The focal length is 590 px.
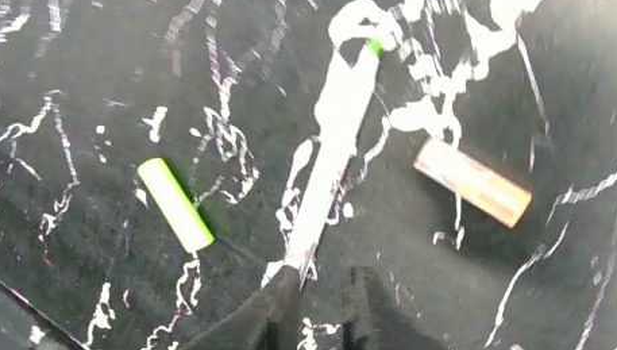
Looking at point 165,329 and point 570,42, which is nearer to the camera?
point 570,42

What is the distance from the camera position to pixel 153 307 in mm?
276

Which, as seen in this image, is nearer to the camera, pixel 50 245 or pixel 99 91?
pixel 99 91

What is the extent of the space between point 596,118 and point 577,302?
0.06 meters

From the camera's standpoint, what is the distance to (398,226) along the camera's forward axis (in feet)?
0.70

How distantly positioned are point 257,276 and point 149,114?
0.268 ft

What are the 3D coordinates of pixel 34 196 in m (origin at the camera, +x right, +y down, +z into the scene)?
(-0.133, 0.011, 0.294)

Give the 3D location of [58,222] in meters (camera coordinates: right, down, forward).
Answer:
(-0.120, 0.023, 0.291)

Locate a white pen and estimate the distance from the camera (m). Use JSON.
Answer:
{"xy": [332, 147], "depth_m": 0.219}

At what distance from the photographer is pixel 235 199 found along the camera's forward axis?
24.3cm

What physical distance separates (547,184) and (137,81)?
16.8 centimetres

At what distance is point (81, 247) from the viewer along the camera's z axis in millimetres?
288

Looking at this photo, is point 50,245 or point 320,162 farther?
point 50,245

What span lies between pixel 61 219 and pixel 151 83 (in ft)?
0.30

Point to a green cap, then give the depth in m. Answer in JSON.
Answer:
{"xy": [174, 204], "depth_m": 0.247}

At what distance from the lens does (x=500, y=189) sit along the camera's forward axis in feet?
0.63

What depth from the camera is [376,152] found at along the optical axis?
0.21m

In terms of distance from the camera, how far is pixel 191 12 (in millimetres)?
234

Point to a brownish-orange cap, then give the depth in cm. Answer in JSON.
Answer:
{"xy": [473, 183], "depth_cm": 19.5}

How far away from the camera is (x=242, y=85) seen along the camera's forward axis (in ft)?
0.76
